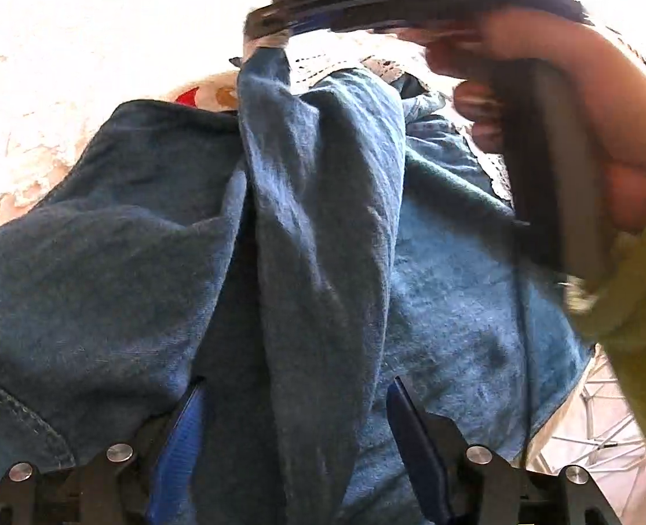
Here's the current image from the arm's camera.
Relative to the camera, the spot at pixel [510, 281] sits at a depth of 18.4cm.
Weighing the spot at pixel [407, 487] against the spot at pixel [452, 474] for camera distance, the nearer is the spot at pixel [452, 474].
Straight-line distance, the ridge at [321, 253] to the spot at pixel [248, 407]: 5.8cm.
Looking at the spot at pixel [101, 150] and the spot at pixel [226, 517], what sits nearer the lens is the spot at pixel [226, 517].
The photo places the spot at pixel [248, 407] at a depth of 10.6cm.
